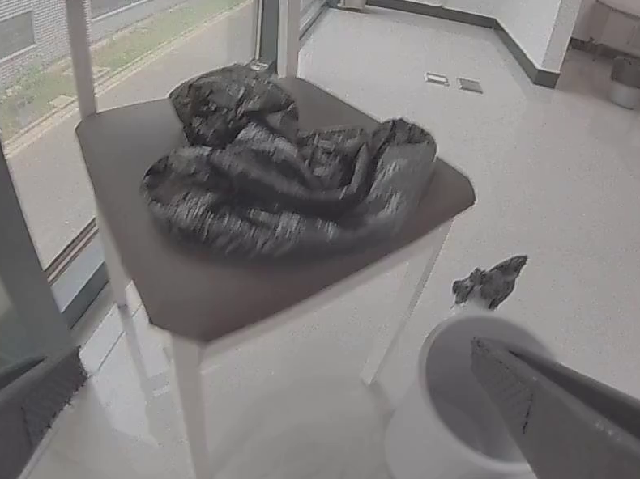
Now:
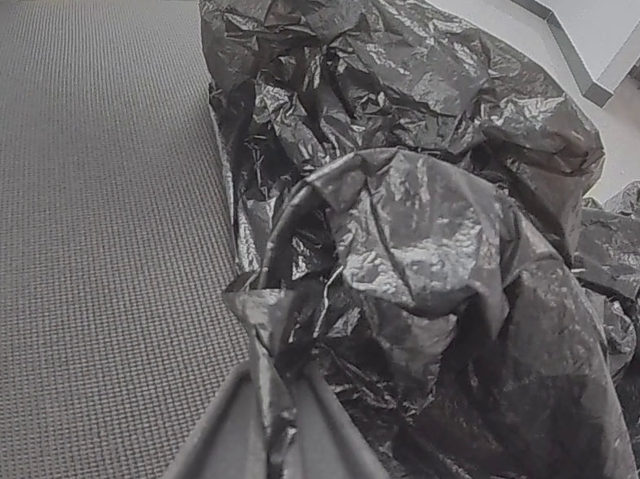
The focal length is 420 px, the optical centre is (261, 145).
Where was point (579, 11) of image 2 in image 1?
[517, 12]
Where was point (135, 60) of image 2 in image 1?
[164, 125]
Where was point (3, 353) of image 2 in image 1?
[144, 214]
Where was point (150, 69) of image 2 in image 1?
[172, 128]
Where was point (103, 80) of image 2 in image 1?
[152, 136]
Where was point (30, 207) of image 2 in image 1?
[140, 178]
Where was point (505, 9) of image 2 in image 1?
[452, 30]
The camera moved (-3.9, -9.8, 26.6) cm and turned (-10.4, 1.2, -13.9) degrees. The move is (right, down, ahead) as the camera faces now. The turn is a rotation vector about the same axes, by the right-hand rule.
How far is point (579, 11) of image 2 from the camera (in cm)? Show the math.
Same point in image 1: (517, 12)
Lens distortion: too large to triangulate
Depth by eye: about 207.0 cm
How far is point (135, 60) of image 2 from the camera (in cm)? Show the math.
Same point in image 1: (164, 125)
Lens distortion: small
Corrected for the turn = (164, 125) rotated by (10.4, -1.2, 13.9) degrees = (169, 23)
Parallax in y = 23 - 60 = -37 px
Pixels from centre = 23 - 145 = -122 px
Depth = (focal length * move down - pixels from centre * move ahead) / parallax = (420 * (-9.8) - (-122) * 26.6) / (-37) = (-4116 - (-3245.2)) / (-37) = -870.8 / (-37) = 23.5 cm
